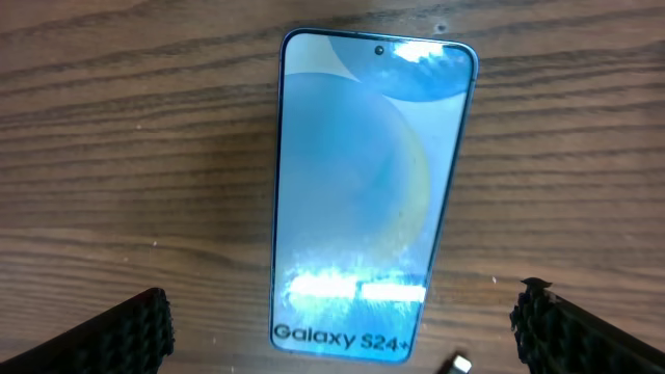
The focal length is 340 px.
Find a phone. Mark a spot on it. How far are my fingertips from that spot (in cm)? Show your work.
Where the fingertips would meet: pixel (330, 307), depth ~ 9.5 cm
Phone: pixel (377, 88), depth ~ 13.1 cm
Ahead = object depth - fingertip depth = 13.1 - 9.5 = 3.6 cm
Right of the fingertips ~ 1.8 cm
Down from the fingertips ~ -7.2 cm
Total distance = sqrt(ahead**2 + right**2 + down**2) = sqrt(3.6**2 + 1.8**2 + (-7.2)**2) = 8.2 cm
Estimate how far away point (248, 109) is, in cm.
14.4
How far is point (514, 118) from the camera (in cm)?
14.1
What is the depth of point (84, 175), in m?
0.16
